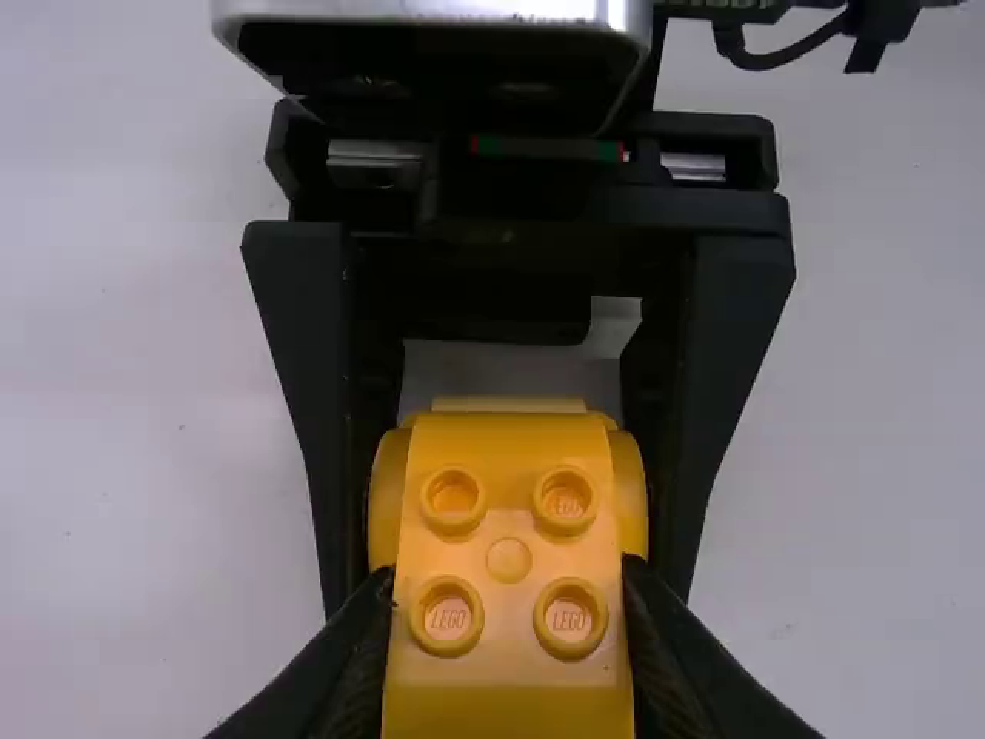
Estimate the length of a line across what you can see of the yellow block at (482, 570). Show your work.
True size ≈ 3.2 cm
Opposite edges: (396, 570), (619, 570)
Apparent size = 619 − 396 = 223 px
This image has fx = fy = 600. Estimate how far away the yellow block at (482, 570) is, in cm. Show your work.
Depth = focal length × true size / apparent size = 600 × 3.2 / 223 = 8.6 cm
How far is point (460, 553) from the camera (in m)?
0.09
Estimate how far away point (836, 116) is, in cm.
24.7
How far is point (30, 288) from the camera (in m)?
0.19
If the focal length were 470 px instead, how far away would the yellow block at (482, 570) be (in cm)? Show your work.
Depth = focal length × true size / apparent size = 470 × 3.2 / 223 = 6.7 cm
